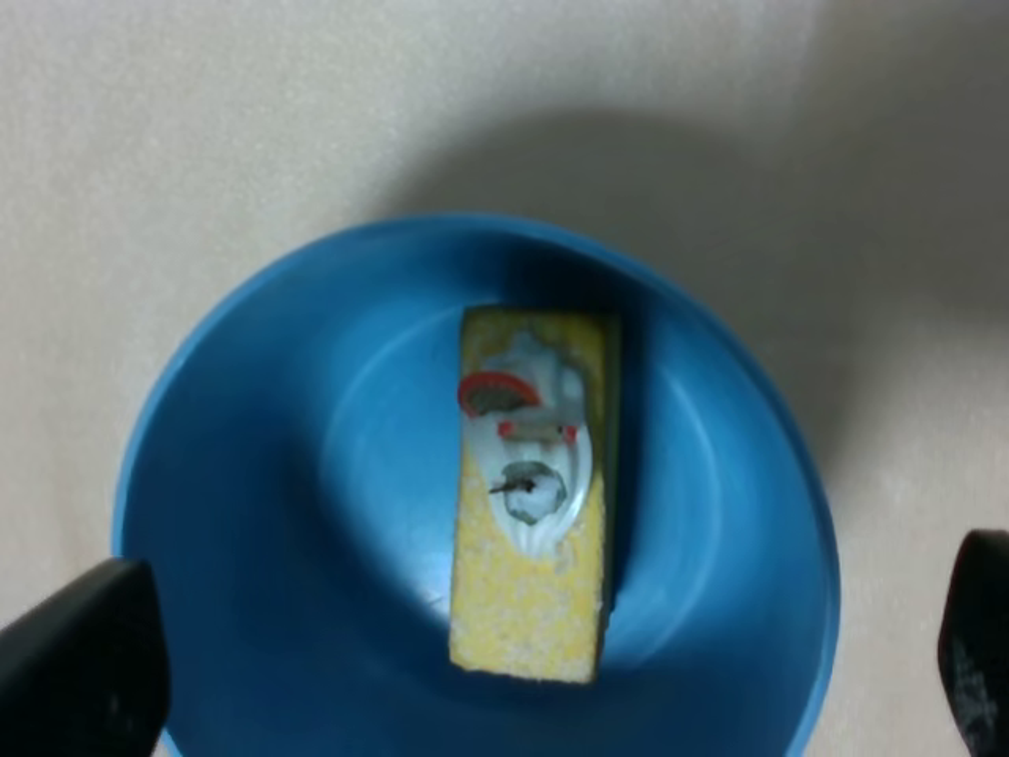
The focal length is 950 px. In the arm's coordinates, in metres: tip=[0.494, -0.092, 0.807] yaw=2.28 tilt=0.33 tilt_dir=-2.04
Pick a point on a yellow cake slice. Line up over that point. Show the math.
Yellow cake slice: at (535, 497)
Going straight down, the gripper lands at: (560, 542)
Gap right in the image ≈ -0.003 m
Gap up in the image ≈ 0.008 m
Image right, in the arm's axes = (cos(yaw), sin(yaw)) = (cos(2.28), sin(2.28)) = (-0.651, 0.759)
Image up, in the arm's axes = (-sin(yaw), cos(yaw)) = (-0.759, -0.651)
Move = gap right · image right + gap up · image up = -0.003 · (-0.651, 0.759) + 0.008 · (-0.759, -0.651) = (-0.004, -0.007) m
Target = tip + move = (0.494, -0.092) + (-0.004, -0.007) = (0.490, -0.099) m
Length of the move = √((-0.004)² + (-0.007)²) = 0.008 m
Lined up already (within 0.02 m)? 0.008 < 0.02, so yes
